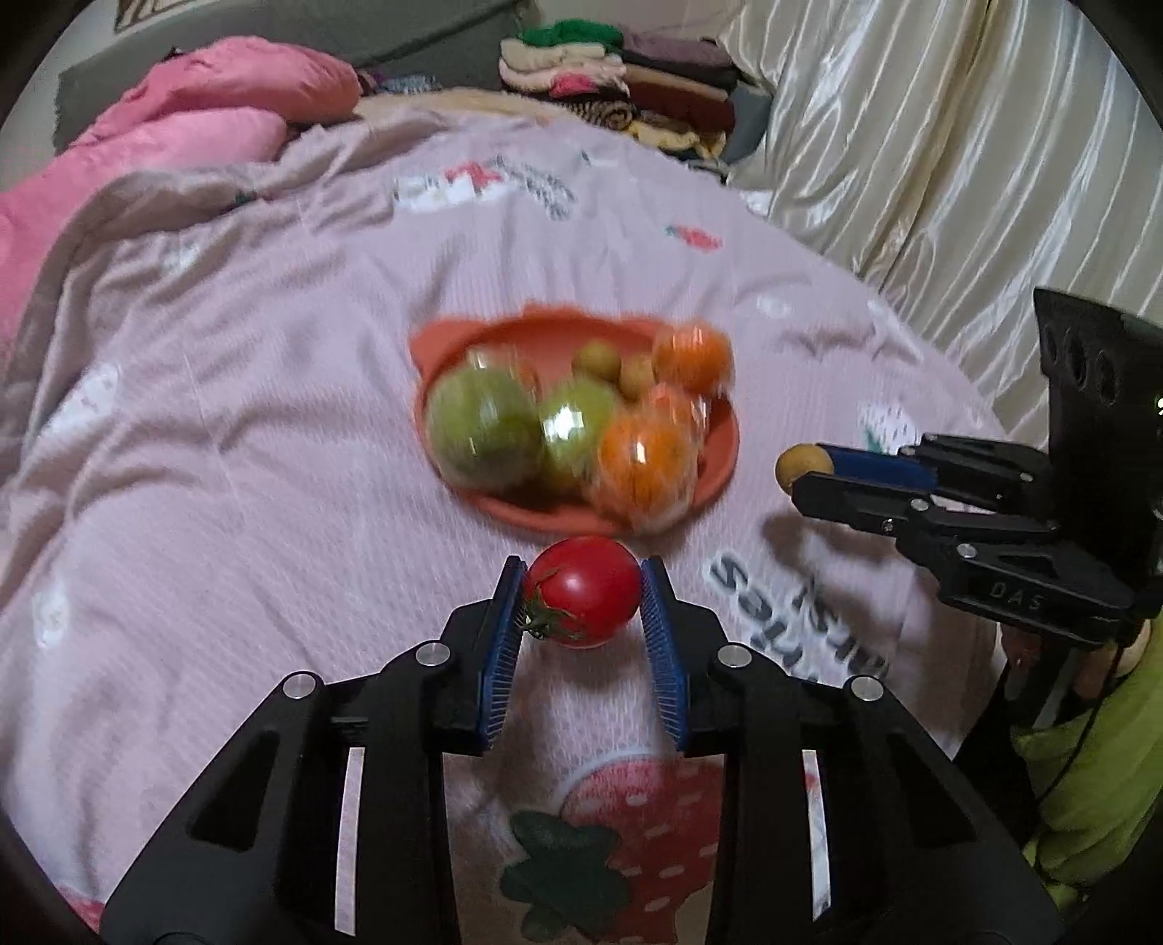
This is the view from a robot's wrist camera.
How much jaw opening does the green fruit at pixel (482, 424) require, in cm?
4.0
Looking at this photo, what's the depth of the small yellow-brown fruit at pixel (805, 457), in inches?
6.2
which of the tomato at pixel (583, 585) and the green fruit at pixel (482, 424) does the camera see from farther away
green fruit
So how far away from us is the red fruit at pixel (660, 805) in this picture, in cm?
12.0
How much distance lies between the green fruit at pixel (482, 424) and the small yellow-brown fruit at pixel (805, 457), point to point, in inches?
4.7
